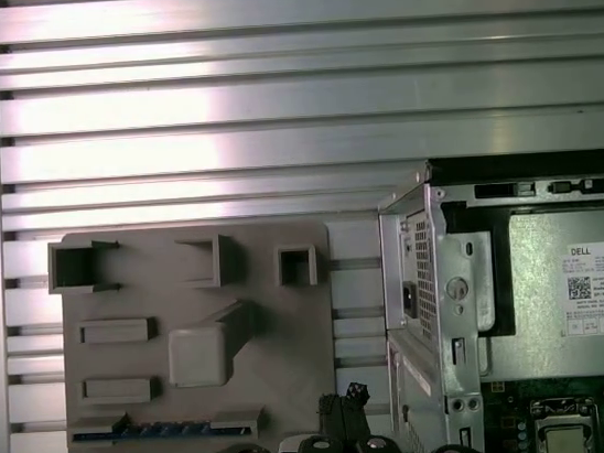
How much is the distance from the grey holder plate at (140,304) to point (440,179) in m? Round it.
~0.27 m.
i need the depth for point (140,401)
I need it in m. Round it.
~0.34 m.
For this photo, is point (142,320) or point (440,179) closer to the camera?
Point (440,179).
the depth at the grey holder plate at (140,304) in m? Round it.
~0.35 m.
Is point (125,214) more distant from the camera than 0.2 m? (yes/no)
Yes.
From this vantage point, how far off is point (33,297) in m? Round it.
~0.37 m.
